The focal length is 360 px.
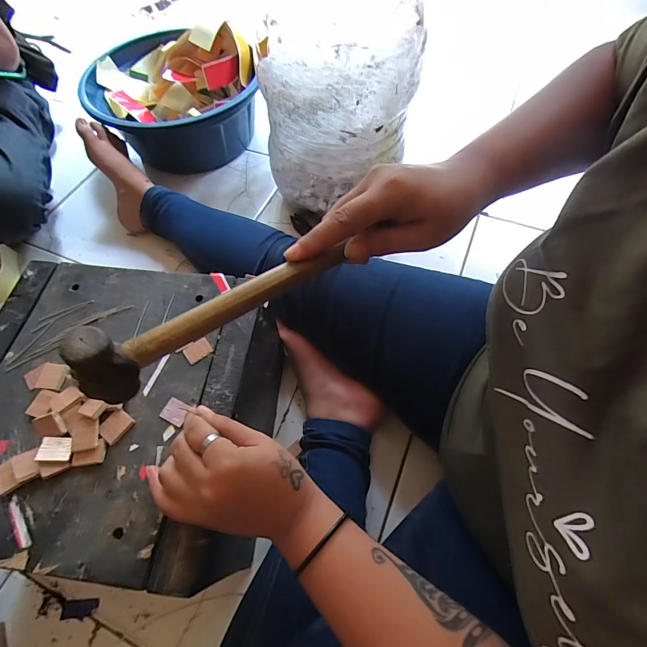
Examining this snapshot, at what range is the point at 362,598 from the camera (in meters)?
0.230

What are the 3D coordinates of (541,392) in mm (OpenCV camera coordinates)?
(113, 36, 186)

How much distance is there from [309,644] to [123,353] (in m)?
0.304

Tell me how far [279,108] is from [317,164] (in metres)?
0.098

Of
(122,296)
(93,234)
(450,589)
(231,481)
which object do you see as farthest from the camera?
(93,234)

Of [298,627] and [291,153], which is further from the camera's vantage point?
[291,153]

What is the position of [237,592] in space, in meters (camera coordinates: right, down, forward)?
(-0.101, 0.318, 0.429)

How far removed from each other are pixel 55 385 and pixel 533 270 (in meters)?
0.404

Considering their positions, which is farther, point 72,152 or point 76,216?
point 72,152

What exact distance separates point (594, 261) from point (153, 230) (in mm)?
664

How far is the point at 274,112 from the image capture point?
1.741 ft

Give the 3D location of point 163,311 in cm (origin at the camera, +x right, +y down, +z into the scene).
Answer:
(-16.8, -1.3, 37.8)

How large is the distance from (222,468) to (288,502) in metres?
0.056

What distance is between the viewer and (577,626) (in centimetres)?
14.7

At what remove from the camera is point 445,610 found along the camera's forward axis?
8.98 inches

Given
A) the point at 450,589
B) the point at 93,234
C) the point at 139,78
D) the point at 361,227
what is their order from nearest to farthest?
the point at 361,227 < the point at 450,589 < the point at 93,234 < the point at 139,78

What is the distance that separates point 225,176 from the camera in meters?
0.779

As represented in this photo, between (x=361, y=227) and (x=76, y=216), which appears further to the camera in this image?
(x=76, y=216)

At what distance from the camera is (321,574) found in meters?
0.241

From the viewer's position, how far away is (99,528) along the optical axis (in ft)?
0.932

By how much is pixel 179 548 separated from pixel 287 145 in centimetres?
53.9

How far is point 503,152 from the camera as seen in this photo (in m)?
0.251

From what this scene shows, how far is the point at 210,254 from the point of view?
0.606m
